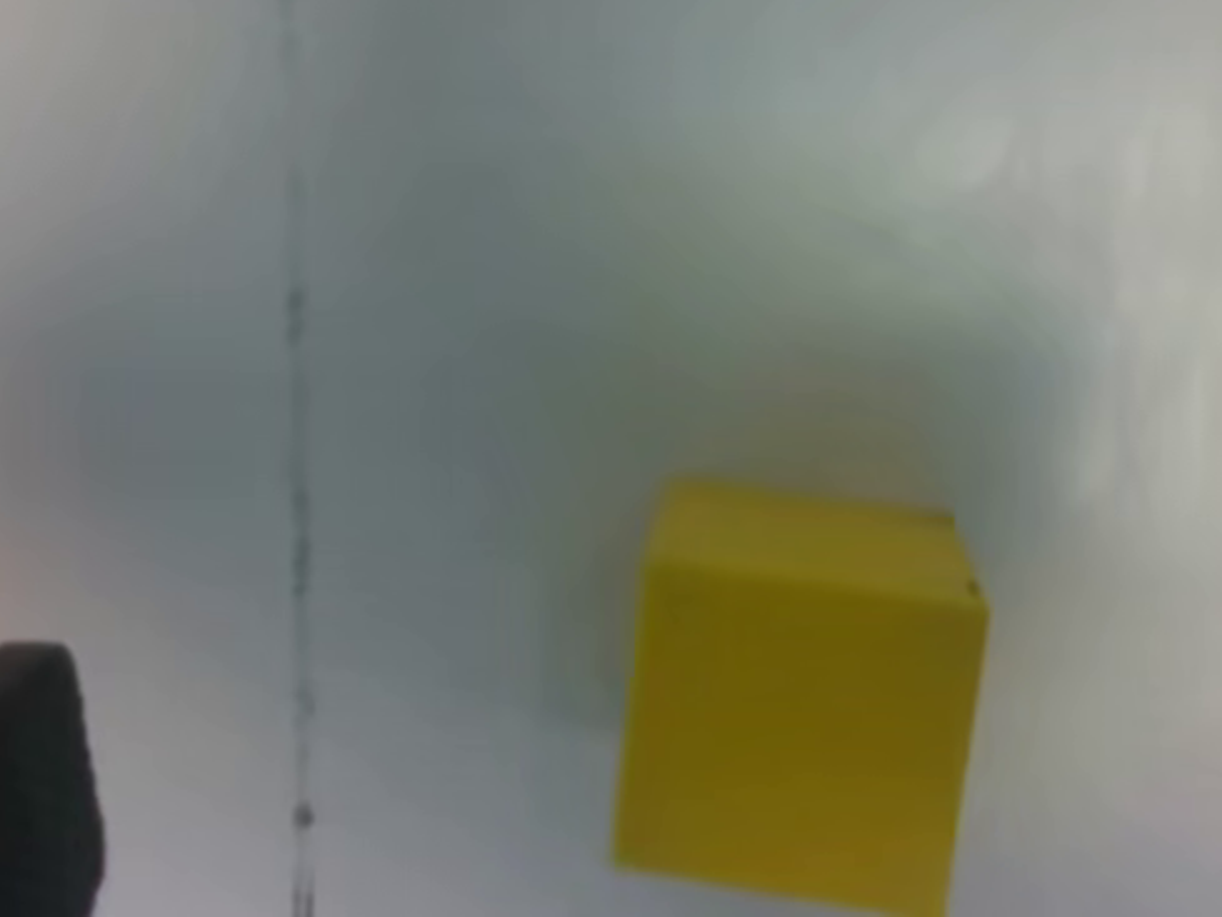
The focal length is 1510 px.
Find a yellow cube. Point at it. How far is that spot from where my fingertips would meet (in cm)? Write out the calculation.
Where the fingertips would meet: at (689, 696), depth ≈ 12.4 cm
Yellow cube: at (798, 703), depth ≈ 18.9 cm
Forward = object depth - fingertip depth = 18.9 - 12.4 = 6.5 cm
Right of the fingertips ≈ 1.5 cm
Down from the fingertips ≈ 1.7 cm
Straight-line distance = √(forward² + right² + down²) = √(6.5² + 1.5² + 1.7²) = 6.9 cm
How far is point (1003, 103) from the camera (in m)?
0.21
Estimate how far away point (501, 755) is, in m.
0.23
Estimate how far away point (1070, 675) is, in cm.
22.3
